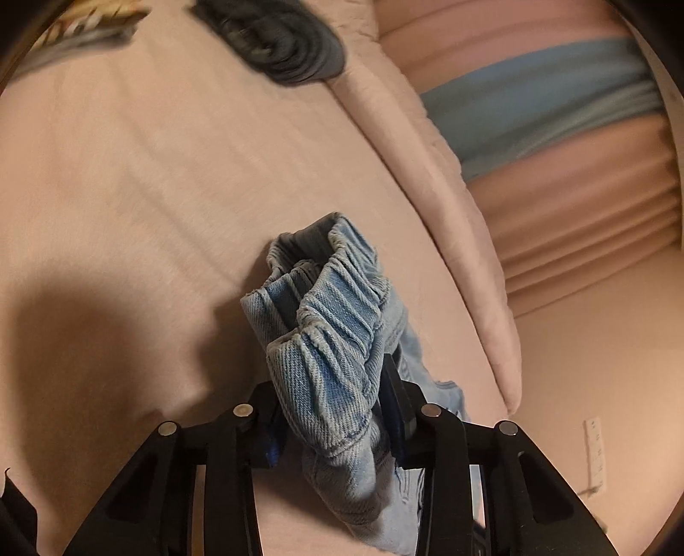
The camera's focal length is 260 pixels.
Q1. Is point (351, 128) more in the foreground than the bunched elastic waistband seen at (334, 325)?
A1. no

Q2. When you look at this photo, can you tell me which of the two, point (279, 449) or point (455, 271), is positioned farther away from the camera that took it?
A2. point (455, 271)

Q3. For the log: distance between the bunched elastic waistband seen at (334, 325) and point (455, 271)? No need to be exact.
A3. about 515 mm

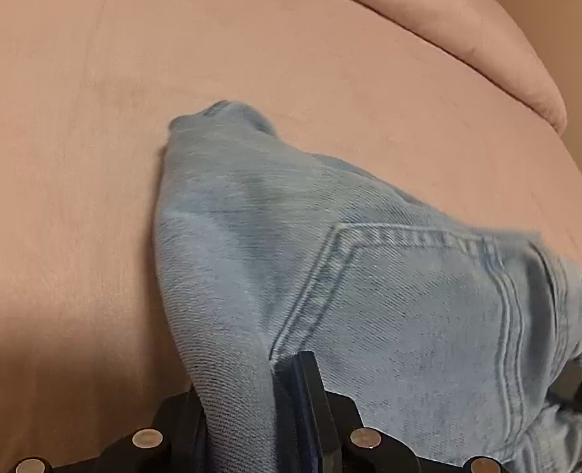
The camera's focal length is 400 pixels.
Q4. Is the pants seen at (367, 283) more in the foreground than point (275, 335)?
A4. no

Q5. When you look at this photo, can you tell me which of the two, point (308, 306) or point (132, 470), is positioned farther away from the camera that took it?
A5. point (308, 306)

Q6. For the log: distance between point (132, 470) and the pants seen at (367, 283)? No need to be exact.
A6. about 113 mm

